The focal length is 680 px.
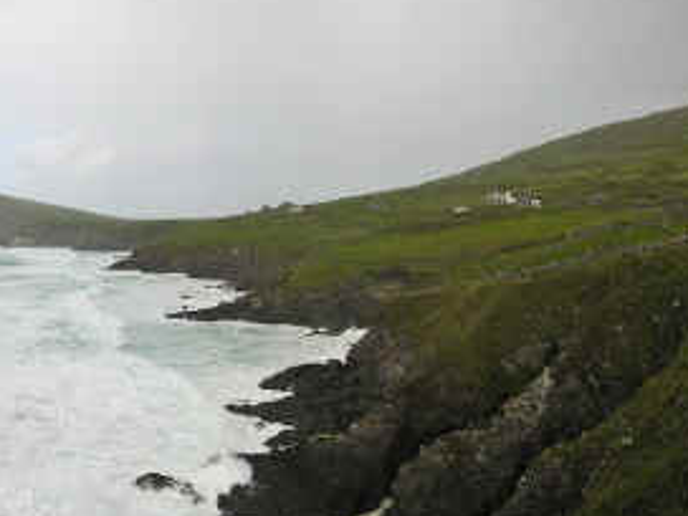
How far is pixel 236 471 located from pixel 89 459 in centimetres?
596

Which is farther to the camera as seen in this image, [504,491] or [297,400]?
[297,400]

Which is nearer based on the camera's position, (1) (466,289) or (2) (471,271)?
(1) (466,289)

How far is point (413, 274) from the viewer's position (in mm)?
61103

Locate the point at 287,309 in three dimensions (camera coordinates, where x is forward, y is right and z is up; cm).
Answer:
(5782, -510, -451)

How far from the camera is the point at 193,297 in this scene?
73197mm

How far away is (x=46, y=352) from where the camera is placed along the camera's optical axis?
4307cm

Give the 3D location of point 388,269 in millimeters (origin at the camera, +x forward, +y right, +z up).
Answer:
(63834, 3827, -1133)

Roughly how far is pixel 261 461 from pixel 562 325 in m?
12.4

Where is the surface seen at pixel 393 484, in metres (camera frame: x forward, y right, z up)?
(22.20, 1.52, -7.42)

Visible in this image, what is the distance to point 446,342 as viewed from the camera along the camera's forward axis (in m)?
30.2

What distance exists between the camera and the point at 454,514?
19.6 metres

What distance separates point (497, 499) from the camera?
19.5 metres

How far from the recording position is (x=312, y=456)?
25362 mm

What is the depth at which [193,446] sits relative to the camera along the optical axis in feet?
89.8

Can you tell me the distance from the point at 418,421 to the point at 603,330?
7.35 m

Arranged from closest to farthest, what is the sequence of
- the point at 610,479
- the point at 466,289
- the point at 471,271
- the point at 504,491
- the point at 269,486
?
the point at 610,479
the point at 504,491
the point at 269,486
the point at 466,289
the point at 471,271

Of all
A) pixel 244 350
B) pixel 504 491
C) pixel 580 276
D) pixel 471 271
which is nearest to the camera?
pixel 504 491

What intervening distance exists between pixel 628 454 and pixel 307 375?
22.6 meters

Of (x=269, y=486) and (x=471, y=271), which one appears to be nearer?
(x=269, y=486)

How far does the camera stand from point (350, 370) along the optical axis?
35.5 m

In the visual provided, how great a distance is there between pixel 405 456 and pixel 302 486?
4.00 m

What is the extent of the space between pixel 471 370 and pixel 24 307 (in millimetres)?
52426
